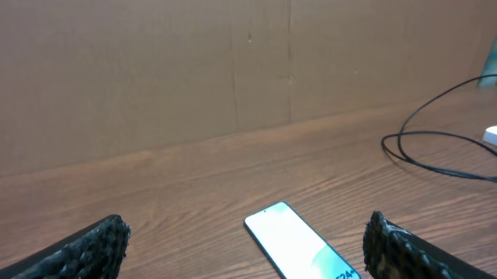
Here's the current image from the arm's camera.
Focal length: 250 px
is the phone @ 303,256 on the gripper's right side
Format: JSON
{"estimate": true}

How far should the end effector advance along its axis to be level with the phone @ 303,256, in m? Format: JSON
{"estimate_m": 0.152}

